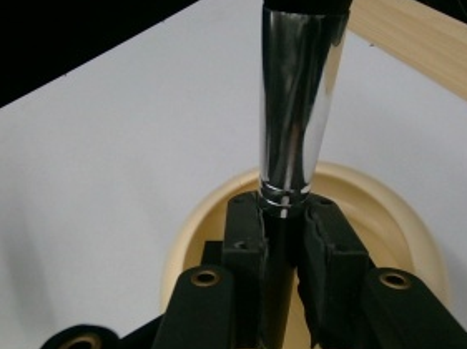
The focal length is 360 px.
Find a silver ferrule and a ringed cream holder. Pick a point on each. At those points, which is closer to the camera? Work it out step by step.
Silver ferrule: pixel (303, 37), depth ≈ 6.3 cm
Ringed cream holder: pixel (399, 238), depth ≈ 13.1 cm
Comparison: 6.3 < 13.1
Closer to the camera: silver ferrule
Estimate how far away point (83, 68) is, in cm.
39.8
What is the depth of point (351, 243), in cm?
7.6
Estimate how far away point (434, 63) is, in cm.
33.1
